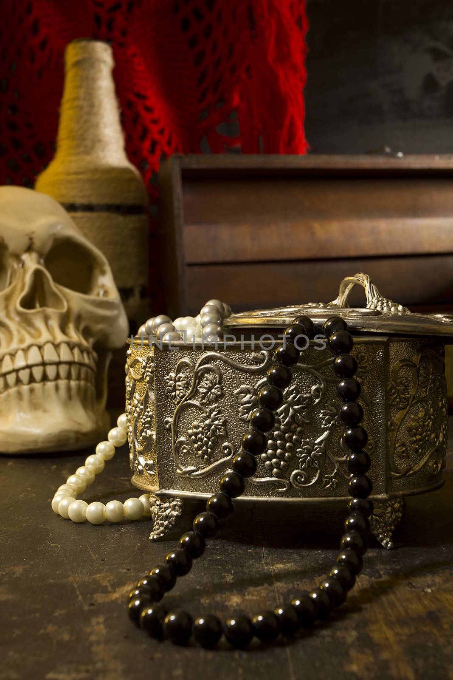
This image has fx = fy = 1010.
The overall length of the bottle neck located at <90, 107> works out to 9.4 centimetres.
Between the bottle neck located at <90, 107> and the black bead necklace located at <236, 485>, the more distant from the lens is the bottle neck.
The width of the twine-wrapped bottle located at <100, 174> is 7.4 centimetres.
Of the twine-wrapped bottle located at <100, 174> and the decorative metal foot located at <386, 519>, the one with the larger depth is the twine-wrapped bottle.
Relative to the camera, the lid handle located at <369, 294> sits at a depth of 44.6 centimetres.
